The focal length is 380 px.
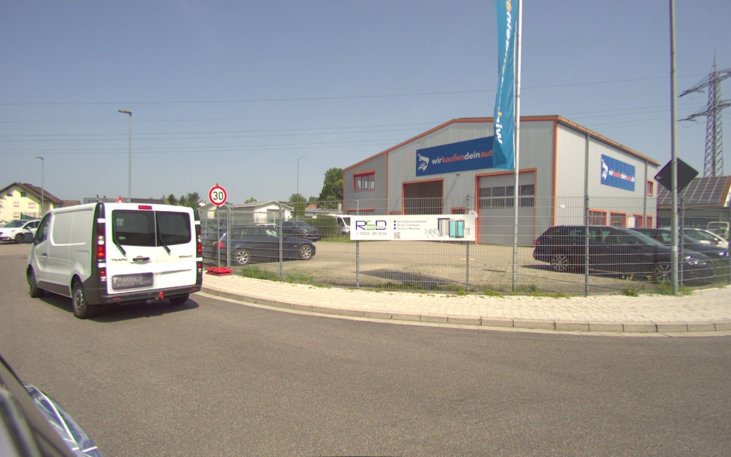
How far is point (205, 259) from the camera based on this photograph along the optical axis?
6914 mm

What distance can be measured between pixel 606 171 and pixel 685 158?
22284 mm

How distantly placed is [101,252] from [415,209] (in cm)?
3067

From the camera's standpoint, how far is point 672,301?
736 centimetres

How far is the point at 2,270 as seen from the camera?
44.1 feet

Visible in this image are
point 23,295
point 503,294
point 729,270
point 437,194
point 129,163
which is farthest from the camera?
point 437,194

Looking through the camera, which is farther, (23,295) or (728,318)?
(23,295)

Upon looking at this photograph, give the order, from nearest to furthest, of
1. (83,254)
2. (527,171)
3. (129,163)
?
(83,254)
(129,163)
(527,171)

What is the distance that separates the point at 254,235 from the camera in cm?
1101

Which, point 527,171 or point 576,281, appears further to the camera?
point 527,171

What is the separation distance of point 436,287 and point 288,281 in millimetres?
3810

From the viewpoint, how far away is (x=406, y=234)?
27.8 ft

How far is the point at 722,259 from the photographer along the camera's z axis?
927 centimetres

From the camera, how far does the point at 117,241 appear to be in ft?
19.1

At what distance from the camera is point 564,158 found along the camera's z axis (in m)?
22.6

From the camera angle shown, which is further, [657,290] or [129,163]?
[129,163]

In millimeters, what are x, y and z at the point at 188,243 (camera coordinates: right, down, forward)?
(-3371, 316, 7474)

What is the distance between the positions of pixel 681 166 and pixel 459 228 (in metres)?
4.87

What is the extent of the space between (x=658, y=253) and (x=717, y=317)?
2.32 metres

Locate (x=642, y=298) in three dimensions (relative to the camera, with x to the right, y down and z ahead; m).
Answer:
(5.72, 1.40, 7.69)

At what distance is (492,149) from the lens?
980 inches

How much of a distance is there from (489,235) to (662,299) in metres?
3.60

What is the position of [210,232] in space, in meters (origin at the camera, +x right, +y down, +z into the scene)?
(-2.76, 0.10, 7.02)
